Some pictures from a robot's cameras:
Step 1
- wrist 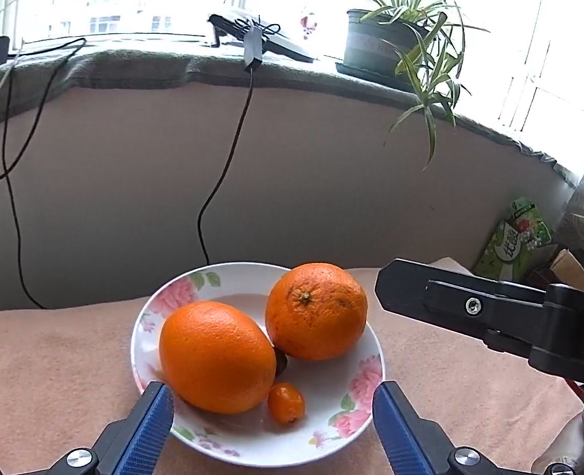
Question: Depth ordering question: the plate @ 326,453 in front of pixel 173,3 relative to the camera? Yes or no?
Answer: Yes.

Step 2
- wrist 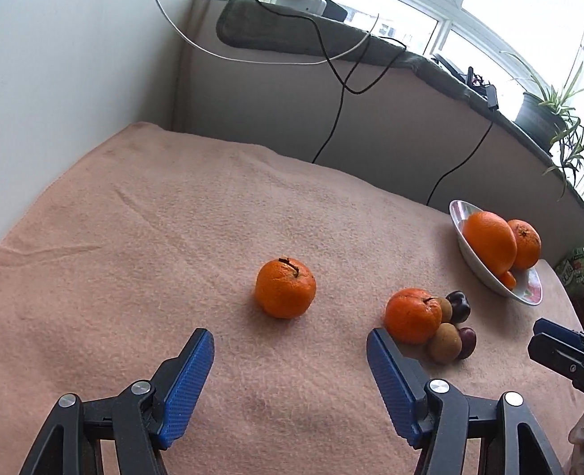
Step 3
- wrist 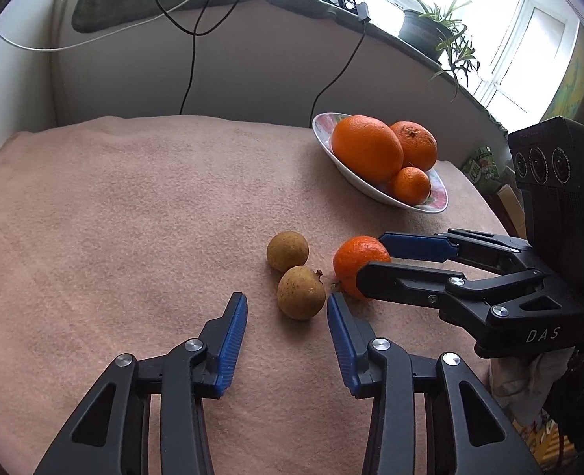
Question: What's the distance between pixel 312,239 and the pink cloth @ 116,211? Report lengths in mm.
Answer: 145

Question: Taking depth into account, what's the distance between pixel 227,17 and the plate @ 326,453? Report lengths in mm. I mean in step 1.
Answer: 480

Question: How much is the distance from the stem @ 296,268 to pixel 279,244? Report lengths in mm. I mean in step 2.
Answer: 53

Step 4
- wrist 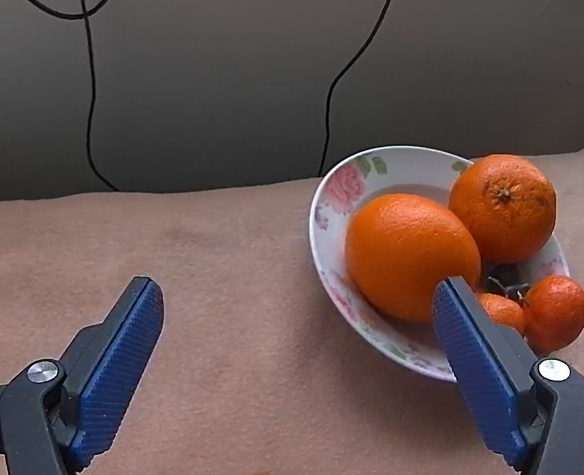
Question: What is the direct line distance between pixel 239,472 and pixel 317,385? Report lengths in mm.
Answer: 61

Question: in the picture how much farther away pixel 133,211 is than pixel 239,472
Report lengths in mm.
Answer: 83

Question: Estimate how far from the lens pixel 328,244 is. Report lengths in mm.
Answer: 243

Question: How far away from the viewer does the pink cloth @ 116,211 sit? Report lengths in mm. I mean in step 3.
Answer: 136

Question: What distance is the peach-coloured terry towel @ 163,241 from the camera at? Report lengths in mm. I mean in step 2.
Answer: 178

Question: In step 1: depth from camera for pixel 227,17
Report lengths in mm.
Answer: 395

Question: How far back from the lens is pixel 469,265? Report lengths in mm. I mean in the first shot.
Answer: 800

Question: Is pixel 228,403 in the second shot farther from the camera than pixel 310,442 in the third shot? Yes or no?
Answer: Yes.

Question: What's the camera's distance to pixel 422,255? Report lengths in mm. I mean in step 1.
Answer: 681

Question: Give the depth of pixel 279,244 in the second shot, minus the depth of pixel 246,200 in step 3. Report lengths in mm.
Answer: 31

